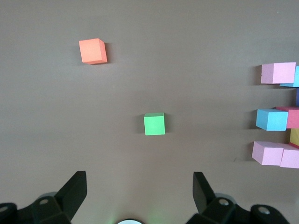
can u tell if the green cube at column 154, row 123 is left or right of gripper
right

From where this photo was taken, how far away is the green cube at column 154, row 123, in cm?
56.4cm

